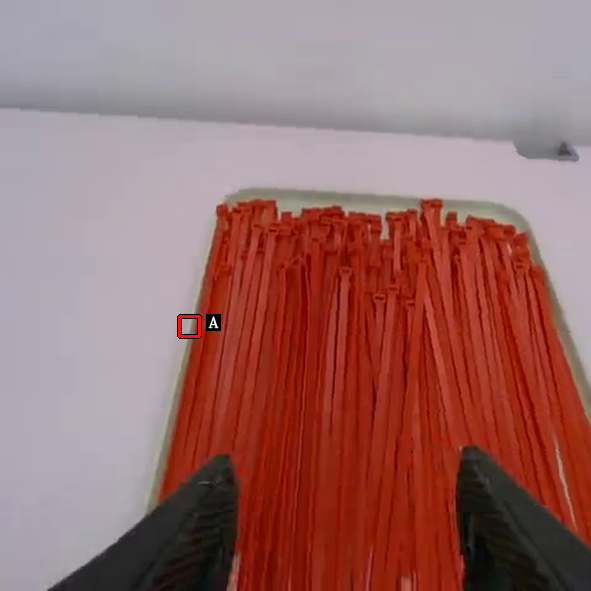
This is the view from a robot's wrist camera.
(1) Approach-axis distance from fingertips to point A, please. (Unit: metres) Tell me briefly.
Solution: Approximately 0.206 m.
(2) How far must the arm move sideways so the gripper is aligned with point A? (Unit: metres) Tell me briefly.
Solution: Close to 0.103 m left.
